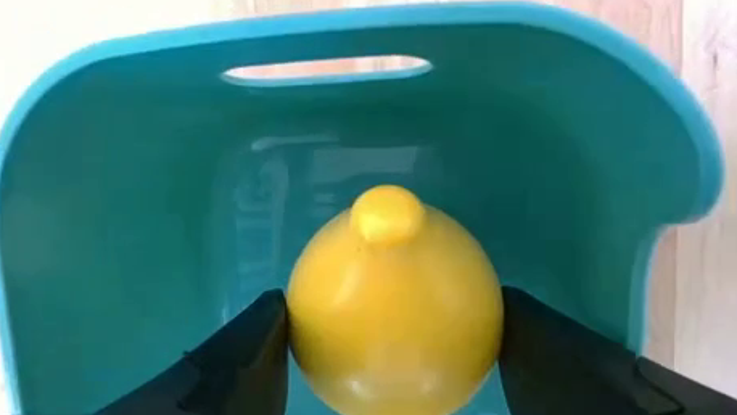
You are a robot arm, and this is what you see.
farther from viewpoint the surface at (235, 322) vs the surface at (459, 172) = surface at (459, 172)
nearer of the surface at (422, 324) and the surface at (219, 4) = surface at (422, 324)
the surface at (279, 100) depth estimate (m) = 0.105
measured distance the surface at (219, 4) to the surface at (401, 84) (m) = 0.044
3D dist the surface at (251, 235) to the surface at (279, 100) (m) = 0.034
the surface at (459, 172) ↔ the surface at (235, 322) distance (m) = 0.055
